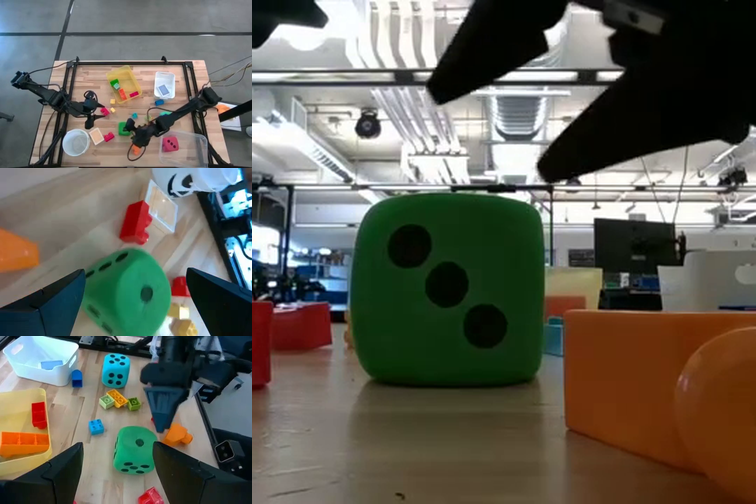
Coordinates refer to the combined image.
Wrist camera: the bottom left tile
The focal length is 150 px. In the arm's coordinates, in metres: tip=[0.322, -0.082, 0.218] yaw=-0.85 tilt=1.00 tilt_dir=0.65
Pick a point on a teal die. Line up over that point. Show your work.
Teal die: pixel (115, 370)
Spot straight below the gripper: (99, 503)
Offset right in the picture ≈ 0.038 m
Offset up in the picture ≈ 0.340 m
Picture right, in the arm's axes = (cos(yaw), sin(yaw)) = (cos(-0.85), sin(-0.85)) = (0.660, -0.751)
Picture up, in the arm's axes = (-sin(yaw), cos(yaw)) = (0.751, 0.660)
Move = offset right × picture right + offset up × picture up = 0.038 × (0.660, -0.751) + 0.340 × (0.751, 0.660) = (0.280, 0.196) m
Goal = tip + move = (0.322, -0.082) + (0.280, 0.196) = (0.602, 0.114) m
Distance to move = √(0.280² + 0.196²) = 0.342 m
Already lined up (within 0.02 m)? 0.342 ≥ 0.02, so no
